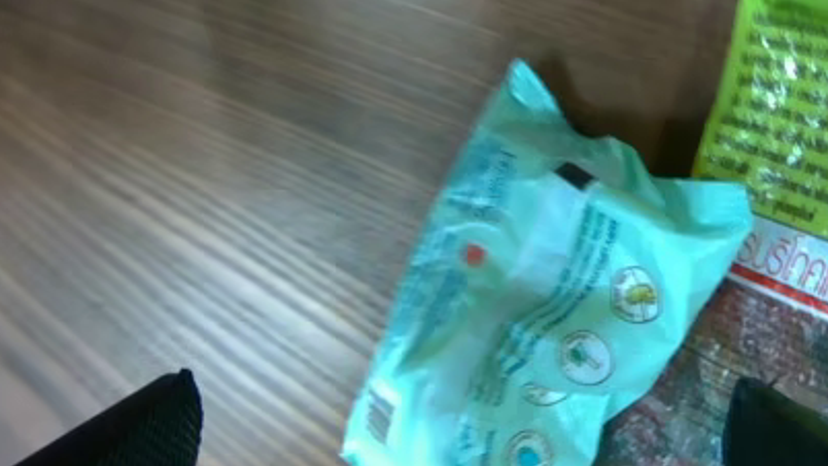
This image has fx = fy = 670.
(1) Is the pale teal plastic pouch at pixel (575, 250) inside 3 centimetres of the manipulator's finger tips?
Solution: no
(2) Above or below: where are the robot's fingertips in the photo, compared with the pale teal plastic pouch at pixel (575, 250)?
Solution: below
